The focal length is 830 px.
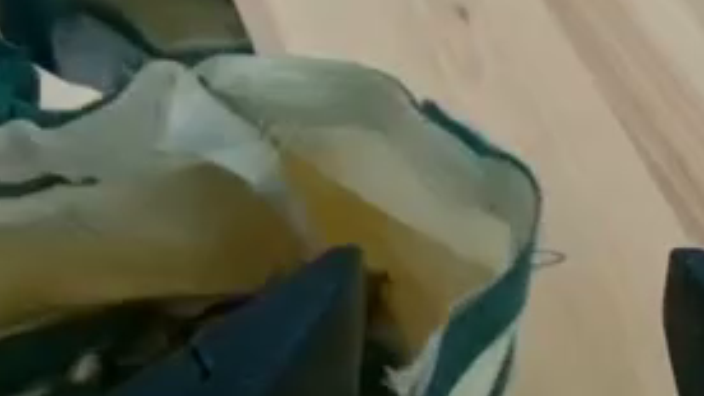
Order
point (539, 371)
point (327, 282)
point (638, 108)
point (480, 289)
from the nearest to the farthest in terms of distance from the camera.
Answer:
point (327, 282)
point (480, 289)
point (539, 371)
point (638, 108)

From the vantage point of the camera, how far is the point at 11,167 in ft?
0.442

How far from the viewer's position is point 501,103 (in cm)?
28.4

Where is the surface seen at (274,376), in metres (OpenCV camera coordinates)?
(-0.006, 0.015, 0.071)

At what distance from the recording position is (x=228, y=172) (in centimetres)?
13.1

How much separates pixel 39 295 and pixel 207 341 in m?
0.066

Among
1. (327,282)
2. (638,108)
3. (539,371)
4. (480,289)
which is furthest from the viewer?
(638,108)

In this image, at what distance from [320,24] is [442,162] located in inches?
7.63

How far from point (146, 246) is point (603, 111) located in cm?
19.2

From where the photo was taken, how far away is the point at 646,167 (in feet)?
0.880

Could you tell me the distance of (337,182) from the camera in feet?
0.421

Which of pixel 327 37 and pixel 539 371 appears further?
pixel 327 37

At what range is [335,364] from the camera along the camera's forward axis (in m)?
0.089

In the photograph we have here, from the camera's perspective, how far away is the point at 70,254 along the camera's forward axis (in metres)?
0.133

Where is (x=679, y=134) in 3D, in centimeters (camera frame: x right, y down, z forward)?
(11.2, -2.2, 27.2)

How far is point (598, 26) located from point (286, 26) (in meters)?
0.115

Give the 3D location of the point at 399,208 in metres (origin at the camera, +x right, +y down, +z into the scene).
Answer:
(0.007, 0.001, 0.125)

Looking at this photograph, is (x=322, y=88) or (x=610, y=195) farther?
(x=610, y=195)

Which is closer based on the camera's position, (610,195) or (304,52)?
(610,195)

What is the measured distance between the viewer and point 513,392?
0.245 metres

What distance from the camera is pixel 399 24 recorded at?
302mm

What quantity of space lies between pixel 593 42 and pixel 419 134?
188 millimetres
